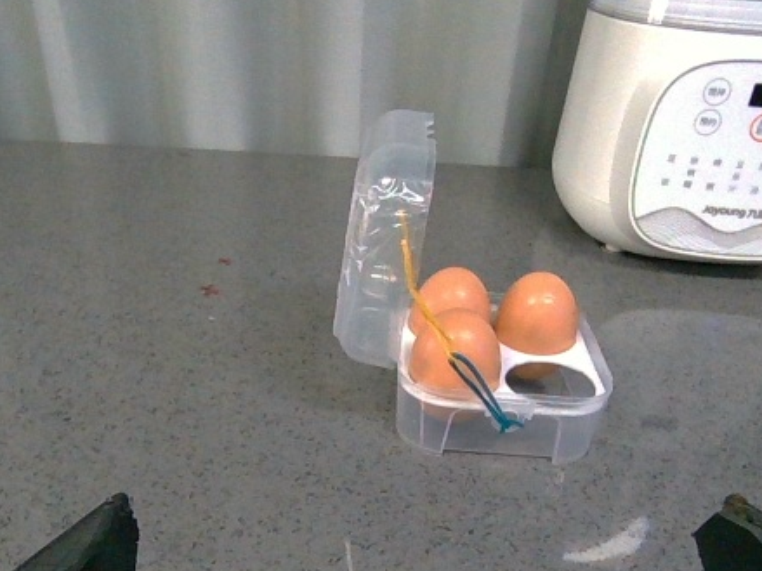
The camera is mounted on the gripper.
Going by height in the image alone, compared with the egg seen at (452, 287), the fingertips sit lower.
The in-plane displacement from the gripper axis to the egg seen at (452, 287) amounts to 4.0 cm to the right and 6.6 cm down.
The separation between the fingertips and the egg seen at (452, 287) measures 25.7 cm.
